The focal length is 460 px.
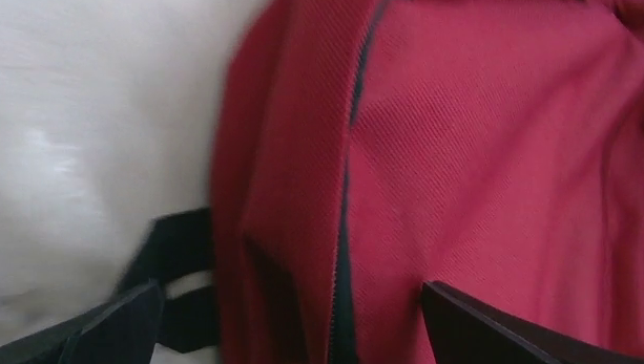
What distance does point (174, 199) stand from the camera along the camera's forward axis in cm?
17.6

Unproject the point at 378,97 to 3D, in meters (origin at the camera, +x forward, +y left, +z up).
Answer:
(0.122, -0.015, 0.023)

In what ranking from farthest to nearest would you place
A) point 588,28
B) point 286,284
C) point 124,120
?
1. point 588,28
2. point 124,120
3. point 286,284

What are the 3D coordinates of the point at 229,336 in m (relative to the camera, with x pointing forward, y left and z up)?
(0.174, 0.036, -0.059)

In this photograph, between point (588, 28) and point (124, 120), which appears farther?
point (588, 28)

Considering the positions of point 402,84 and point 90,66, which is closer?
point 402,84

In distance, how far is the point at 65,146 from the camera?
15.1cm

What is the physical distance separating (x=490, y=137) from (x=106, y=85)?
0.132m

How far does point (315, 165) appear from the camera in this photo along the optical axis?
0.115 meters

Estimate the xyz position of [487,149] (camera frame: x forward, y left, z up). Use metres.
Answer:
(0.148, -0.053, 0.010)

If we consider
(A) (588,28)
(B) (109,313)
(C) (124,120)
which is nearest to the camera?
(B) (109,313)

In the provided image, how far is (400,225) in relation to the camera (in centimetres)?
13.2

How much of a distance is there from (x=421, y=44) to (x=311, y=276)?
72 mm

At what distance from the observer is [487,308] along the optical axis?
11.4 centimetres

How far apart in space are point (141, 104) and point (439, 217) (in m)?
0.113

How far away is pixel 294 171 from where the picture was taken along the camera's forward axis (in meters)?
0.120

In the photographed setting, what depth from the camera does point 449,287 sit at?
135 mm

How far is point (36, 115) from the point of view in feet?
0.475

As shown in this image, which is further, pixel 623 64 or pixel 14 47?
pixel 623 64

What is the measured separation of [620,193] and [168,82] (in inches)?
8.23

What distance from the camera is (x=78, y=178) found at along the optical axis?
154 mm

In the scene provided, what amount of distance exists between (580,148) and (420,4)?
11.2 cm
